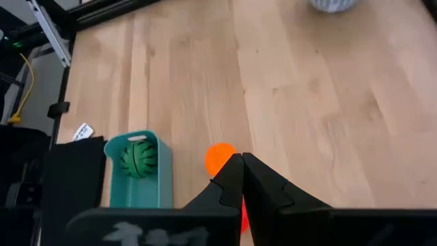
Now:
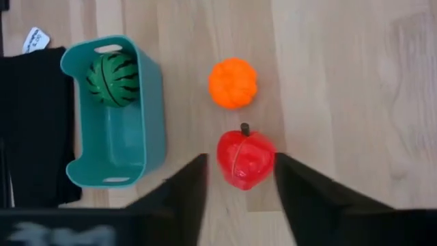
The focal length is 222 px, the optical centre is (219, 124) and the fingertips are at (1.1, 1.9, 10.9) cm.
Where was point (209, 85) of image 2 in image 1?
[205, 161]
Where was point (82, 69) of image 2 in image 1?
[118, 152]
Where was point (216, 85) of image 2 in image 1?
[210, 162]
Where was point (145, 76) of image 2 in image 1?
[161, 156]
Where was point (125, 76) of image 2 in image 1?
[148, 156]
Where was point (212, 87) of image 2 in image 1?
[207, 163]
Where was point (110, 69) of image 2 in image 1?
[138, 152]
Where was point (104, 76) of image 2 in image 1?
[134, 156]
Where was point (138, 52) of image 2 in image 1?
[158, 140]
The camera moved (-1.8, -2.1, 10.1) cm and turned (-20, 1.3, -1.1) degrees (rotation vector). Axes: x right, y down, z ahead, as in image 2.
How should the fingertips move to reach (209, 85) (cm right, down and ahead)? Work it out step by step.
Same point in image 1: (205, 161)
Lens distortion: small
With the camera's turn undone = (205, 161) rotated by (20, -1.3, 1.1) degrees = (200, 82)
Shift in x = 200 - 209 = -9 px, too small to triangulate
Depth by eye ≈ 22.3 cm
Right of the camera = (x - centre x) × depth / focal length = (209 - 219) × 22.3 / 222 = -1.0 cm
Down from the camera = (y - centre y) × depth / focal length = (85 - 124) × 22.3 / 222 = -3.9 cm
From the fingertips = (right, down, depth) - fingertips = (-1.0, -3.9, 22.3) - (1.1, 1.9, 10.9) = (-2.1, -5.8, 11.4) cm
Is that point where the fingertips would close? no
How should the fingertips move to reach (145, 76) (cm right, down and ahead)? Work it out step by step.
Same point in image 1: (161, 156)
Lens distortion: small, but the point shifts too little to triangulate reliably
Depth by eye ≈ 22.8 cm
Right of the camera = (x - centre x) × depth / focal length = (145 - 219) × 22.8 / 222 = -7.6 cm
Down from the camera = (y - centre y) × depth / focal length = (76 - 124) × 22.8 / 222 = -4.9 cm
From the fingertips = (right, down, depth) - fingertips = (-7.6, -4.9, 22.8) - (1.1, 1.9, 10.9) = (-8.7, -6.8, 11.9) cm
Is that point where the fingertips would close? no
